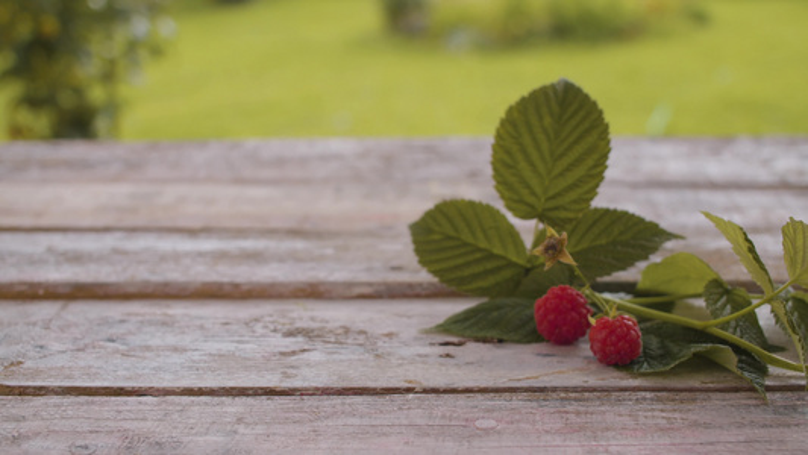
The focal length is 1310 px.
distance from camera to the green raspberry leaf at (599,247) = 0.497 metres.
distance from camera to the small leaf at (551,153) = 0.486 metres.
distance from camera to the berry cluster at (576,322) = 0.471 metres.
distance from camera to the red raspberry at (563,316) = 0.470 metres.
